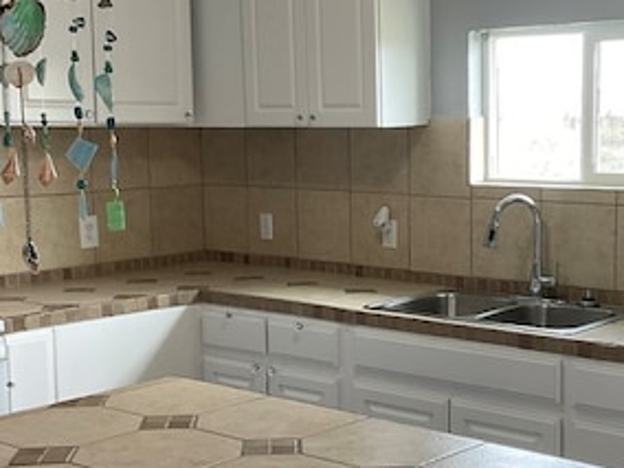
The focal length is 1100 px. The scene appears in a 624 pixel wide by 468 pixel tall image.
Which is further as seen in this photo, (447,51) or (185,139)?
(185,139)

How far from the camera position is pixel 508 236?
3.88 metres

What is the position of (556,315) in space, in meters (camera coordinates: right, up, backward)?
(0.83, -0.28, -3.66)

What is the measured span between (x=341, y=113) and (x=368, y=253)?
64 centimetres

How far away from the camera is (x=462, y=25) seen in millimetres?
3972

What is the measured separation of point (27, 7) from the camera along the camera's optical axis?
1665mm

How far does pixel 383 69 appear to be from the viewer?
3881mm

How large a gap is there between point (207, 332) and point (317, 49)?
1.12 metres

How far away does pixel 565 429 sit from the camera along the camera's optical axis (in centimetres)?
308

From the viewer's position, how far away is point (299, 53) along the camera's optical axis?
13.4 ft

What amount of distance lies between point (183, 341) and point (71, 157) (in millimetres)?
2373

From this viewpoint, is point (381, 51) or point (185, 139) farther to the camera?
point (185, 139)

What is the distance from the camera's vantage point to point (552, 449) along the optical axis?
3.11 meters

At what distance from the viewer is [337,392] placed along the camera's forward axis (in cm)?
367

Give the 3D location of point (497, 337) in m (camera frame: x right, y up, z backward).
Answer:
(0.55, -0.30, -3.20)

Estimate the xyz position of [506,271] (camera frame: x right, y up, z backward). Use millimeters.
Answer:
(699, -134, -3893)

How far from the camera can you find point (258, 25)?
4197 millimetres

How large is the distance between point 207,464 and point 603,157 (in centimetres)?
236

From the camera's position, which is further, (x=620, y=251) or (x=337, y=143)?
(x=337, y=143)

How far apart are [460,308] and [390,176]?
0.64m

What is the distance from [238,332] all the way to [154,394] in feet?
5.70
